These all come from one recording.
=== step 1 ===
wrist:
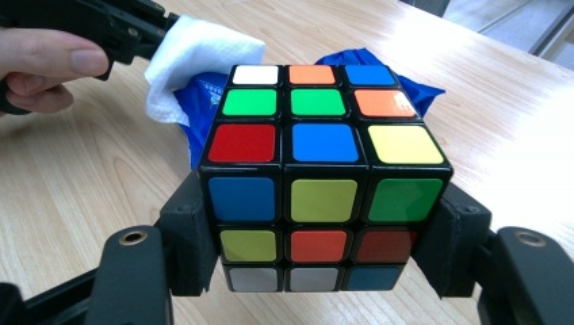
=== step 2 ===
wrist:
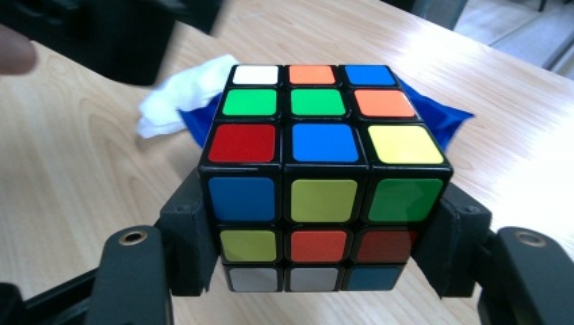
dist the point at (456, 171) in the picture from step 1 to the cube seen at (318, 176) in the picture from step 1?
21.3 cm
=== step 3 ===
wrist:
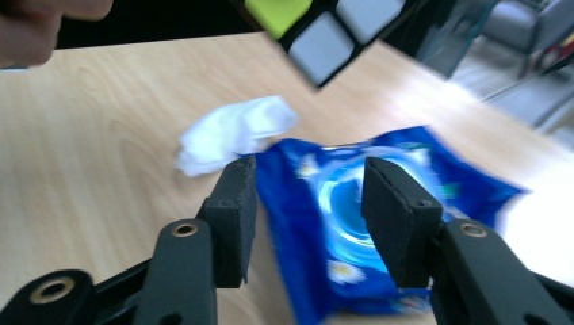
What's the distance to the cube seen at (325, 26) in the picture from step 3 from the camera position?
11.6 cm
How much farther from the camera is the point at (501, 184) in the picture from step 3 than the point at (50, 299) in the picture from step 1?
16.9 cm
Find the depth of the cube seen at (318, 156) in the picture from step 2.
6.8 cm
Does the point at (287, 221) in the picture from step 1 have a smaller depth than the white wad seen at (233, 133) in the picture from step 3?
Yes
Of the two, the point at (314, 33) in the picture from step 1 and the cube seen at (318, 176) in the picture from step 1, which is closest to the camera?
The cube seen at (318, 176) in the picture from step 1
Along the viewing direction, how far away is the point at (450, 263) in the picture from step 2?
7.2 cm
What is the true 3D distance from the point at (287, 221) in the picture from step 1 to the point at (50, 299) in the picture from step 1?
5.2 cm
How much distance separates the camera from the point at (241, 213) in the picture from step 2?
7.5 cm
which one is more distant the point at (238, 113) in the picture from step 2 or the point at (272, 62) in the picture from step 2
The point at (272, 62) in the picture from step 2
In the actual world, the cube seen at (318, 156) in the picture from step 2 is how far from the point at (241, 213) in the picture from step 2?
2.5 cm
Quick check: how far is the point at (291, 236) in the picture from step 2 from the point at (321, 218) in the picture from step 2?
1.0 cm
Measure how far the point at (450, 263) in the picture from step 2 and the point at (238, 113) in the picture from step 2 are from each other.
6.6 cm
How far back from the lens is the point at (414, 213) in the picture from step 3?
7.1 cm
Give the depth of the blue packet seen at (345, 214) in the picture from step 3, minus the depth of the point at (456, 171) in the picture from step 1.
-3.9 cm
